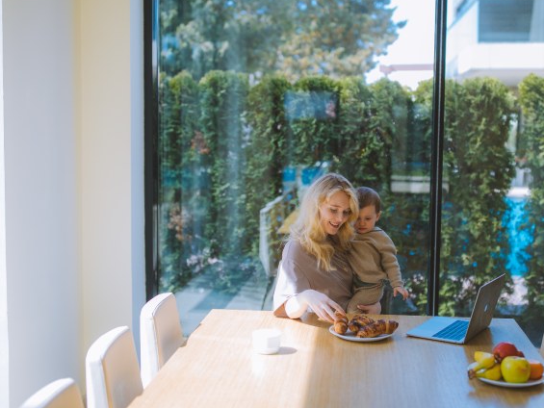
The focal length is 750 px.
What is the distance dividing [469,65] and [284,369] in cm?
249

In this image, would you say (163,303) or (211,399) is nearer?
(211,399)

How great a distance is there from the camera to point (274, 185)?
4475 mm

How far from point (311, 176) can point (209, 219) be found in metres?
0.67

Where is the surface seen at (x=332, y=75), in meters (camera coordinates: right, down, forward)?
(0.35, -0.75, 4.38)

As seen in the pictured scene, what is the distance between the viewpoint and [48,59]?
12.4 feet

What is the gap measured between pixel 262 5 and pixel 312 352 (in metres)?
2.37

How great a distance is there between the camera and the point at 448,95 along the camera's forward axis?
14.2ft

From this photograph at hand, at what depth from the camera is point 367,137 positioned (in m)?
4.39

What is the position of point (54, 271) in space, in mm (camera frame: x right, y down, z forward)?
(-1104, 344, 3896)

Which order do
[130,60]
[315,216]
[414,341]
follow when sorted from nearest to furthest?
[414,341], [315,216], [130,60]

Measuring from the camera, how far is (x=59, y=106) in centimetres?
390

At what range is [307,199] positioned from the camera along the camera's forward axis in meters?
3.47

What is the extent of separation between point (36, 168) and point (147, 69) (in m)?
1.05

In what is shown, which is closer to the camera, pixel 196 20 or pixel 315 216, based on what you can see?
pixel 315 216

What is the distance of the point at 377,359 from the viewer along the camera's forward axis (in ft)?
8.68

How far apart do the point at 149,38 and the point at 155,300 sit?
1.96m

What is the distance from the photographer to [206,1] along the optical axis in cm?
441

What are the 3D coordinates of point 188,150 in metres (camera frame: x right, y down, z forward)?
(-0.50, -0.32, 4.51)

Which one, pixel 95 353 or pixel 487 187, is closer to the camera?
pixel 95 353

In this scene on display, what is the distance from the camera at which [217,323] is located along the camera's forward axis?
3.15 m

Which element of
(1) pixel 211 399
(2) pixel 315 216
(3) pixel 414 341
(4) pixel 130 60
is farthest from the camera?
(4) pixel 130 60

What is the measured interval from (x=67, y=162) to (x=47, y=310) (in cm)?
78
